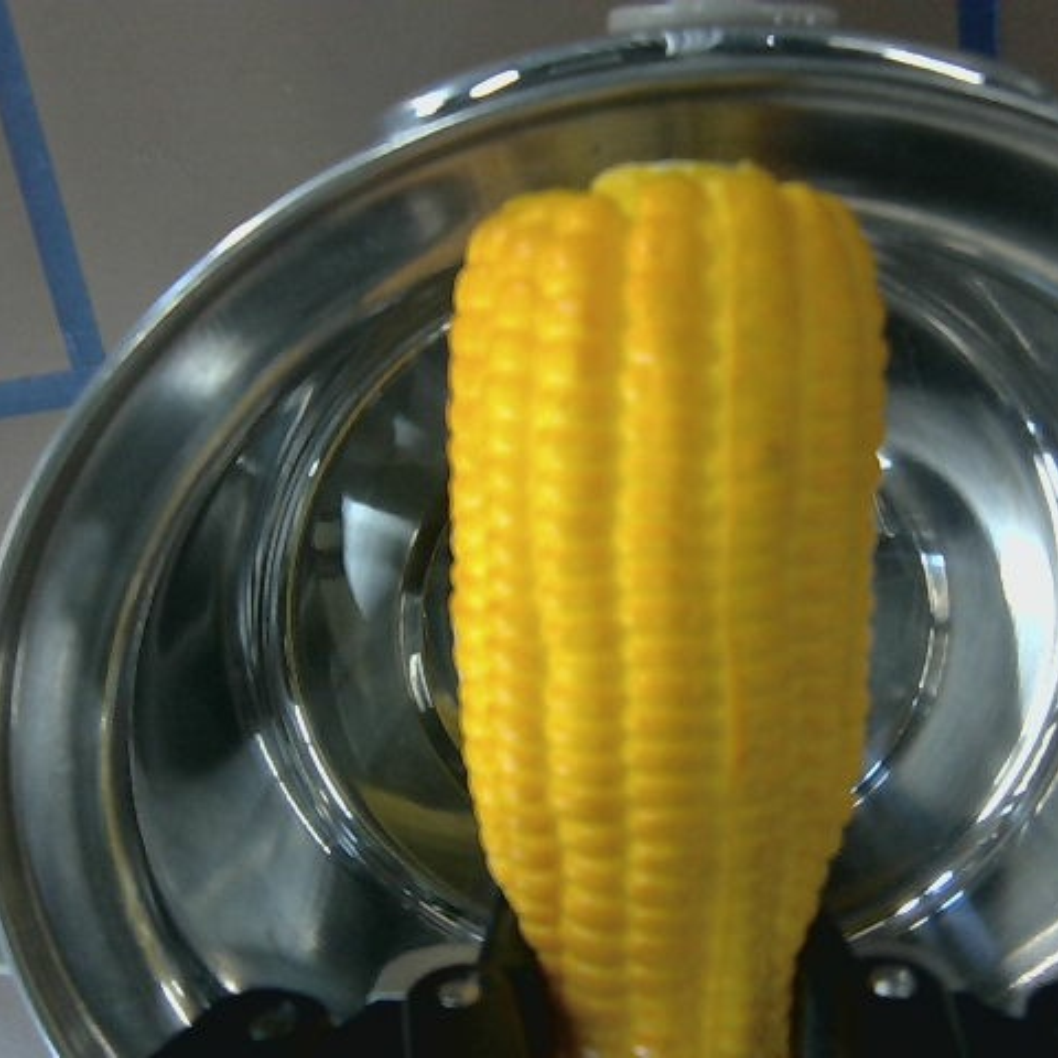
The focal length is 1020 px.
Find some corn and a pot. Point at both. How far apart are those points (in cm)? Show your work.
Corn: pixel (664, 413), depth ~ 10.0 cm
Pot: pixel (170, 505), depth ~ 15.5 cm
Gap in the image plane ~ 7.0 cm
Depth gap = 15.5 - 10.0 = 5.5 cm
Total distance = sqrt(gap in the image plane**2 + depth gap**2) = sqrt(7.0**2 + 5.5**2) = 8.9 cm
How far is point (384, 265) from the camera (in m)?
0.145
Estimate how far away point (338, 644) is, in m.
0.243
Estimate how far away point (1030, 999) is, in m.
0.109
